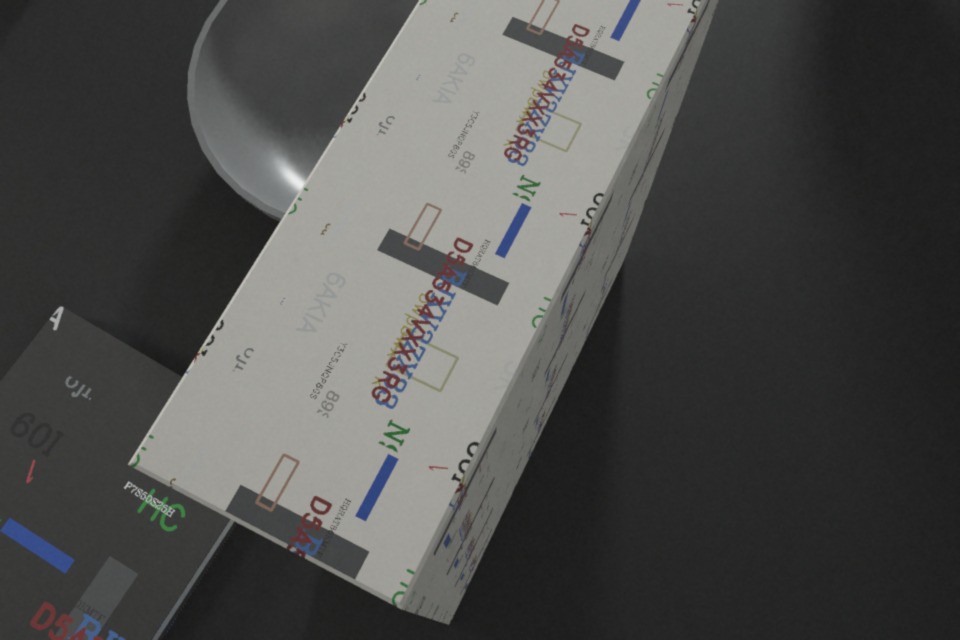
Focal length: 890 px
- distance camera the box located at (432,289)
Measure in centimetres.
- 17.5 centimeters
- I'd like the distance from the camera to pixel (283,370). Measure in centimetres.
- 16.9 centimeters
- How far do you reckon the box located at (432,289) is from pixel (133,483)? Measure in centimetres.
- 23.5 centimeters
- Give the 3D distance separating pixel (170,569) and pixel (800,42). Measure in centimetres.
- 37.6 centimeters
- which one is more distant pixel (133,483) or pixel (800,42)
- pixel (800,42)
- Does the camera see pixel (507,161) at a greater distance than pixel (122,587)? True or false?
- false
